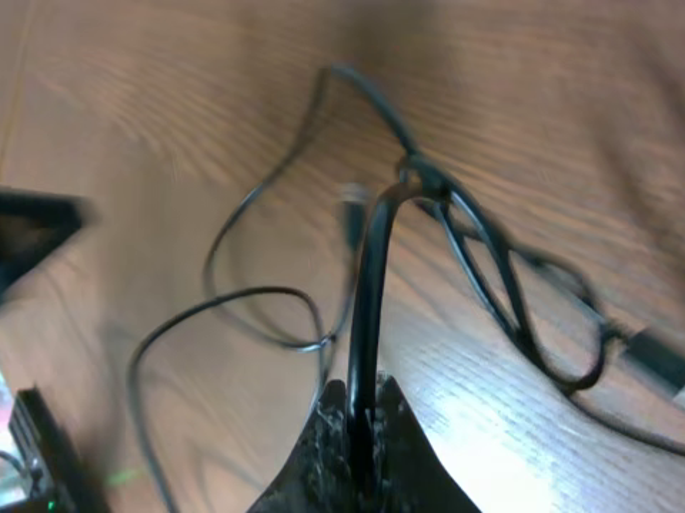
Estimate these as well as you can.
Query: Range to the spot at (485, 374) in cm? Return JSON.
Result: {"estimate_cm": 25.1}
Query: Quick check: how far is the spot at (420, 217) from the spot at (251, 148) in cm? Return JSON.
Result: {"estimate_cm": 17.3}
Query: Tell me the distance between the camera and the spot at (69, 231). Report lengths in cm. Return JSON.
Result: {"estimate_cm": 24.0}
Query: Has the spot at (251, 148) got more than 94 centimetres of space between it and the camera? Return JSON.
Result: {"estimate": false}
